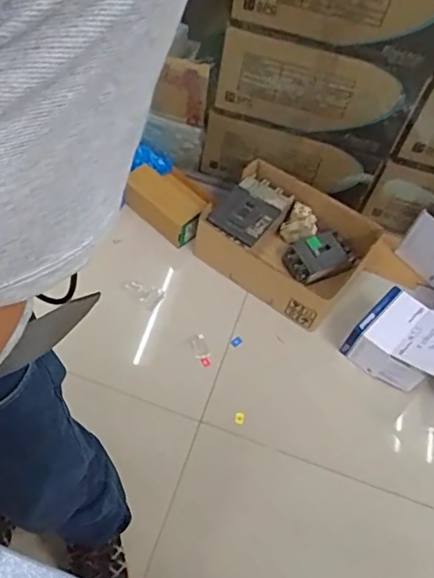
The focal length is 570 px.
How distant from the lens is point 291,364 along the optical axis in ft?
4.598

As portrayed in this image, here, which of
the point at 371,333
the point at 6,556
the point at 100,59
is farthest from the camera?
the point at 371,333

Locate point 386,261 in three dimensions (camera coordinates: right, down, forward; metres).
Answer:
(0.454, -0.071, 1.596)

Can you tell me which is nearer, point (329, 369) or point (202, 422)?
point (202, 422)

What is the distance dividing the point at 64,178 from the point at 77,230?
0.040m

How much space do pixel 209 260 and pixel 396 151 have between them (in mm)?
531

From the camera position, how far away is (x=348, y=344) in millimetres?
1385

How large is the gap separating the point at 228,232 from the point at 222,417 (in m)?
0.461

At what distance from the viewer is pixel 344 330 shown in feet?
4.962

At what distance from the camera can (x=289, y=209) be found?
155.9 cm

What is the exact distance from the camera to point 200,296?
4.756 feet

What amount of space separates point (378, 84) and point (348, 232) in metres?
0.351

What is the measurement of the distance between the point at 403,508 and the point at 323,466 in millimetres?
188

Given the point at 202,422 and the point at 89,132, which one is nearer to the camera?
the point at 89,132

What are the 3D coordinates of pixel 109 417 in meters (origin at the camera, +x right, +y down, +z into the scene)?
(-0.244, 0.291, 1.245)

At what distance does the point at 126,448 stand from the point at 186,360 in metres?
0.295

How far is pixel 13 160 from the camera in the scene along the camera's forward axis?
0.200 m

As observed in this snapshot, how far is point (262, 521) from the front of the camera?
1.417m

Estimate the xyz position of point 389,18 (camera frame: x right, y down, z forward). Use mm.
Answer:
(334, -527, 1185)

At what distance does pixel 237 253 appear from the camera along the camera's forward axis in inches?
57.02

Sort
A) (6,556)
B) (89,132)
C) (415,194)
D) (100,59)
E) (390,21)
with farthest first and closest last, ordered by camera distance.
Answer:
(415,194) → (390,21) → (6,556) → (89,132) → (100,59)

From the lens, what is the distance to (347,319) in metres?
1.517

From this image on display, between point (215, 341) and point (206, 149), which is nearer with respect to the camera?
point (215, 341)
